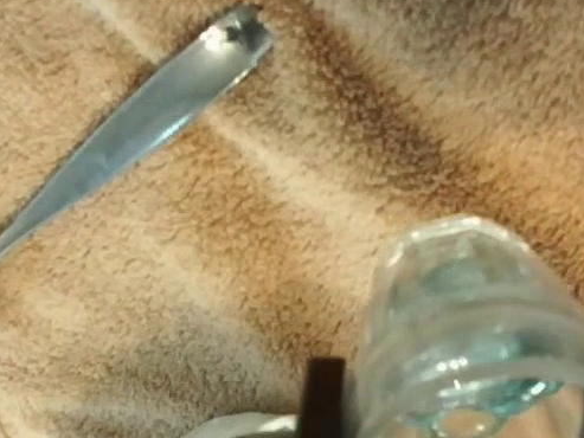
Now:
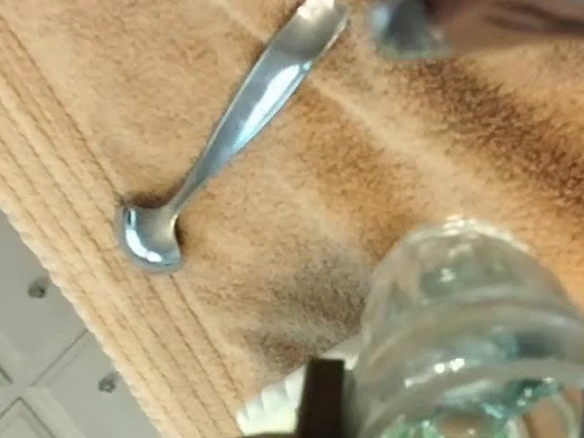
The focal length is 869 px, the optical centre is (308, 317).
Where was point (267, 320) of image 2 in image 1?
[91, 400]
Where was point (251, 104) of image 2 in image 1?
[121, 137]
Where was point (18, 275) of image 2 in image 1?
out of view
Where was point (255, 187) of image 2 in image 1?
[103, 239]
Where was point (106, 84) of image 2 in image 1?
out of view
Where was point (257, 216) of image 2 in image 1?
[100, 274]
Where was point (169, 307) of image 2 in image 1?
out of view
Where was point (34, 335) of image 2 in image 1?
out of view
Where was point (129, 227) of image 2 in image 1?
out of view
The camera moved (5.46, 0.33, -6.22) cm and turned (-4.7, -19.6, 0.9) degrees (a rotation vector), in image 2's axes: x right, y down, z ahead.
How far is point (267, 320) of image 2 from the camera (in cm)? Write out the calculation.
In image 1: (91, 400)
Lens distortion: small
Corrected for the turn = (91, 400) rotated by (4.7, 19.6, -0.9) degrees = (394, 328)
Shift in x = 394 - 267 = 127 px
Pixels from centre = 394 - 308 = 86 px
Depth = (focal length × move right - pixels from centre × move ahead) / shift = (869 × 5.46 - 86 × (-6.22)) / 127 = (4744.74 - (-534.92)) / 127 = 5279.66 / 127 = 41.6 cm
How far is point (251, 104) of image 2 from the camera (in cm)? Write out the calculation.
In image 1: (121, 137)
Lens distortion: small
Corrected for the turn = (121, 137) rotated by (4.7, 19.6, -0.9) degrees = (418, 64)
Shift in x = 418 - 251 = 167 px
Pixels from centre = 418 - 308 = 110 px
Depth = (focal length × move right - pixels from centre × move ahead) / shift = (869 × 5.46 - 110 × (-6.22)) / 167 = (4744.74 - (-684.2)) / 167 = 5428.94 / 167 = 32.5 cm
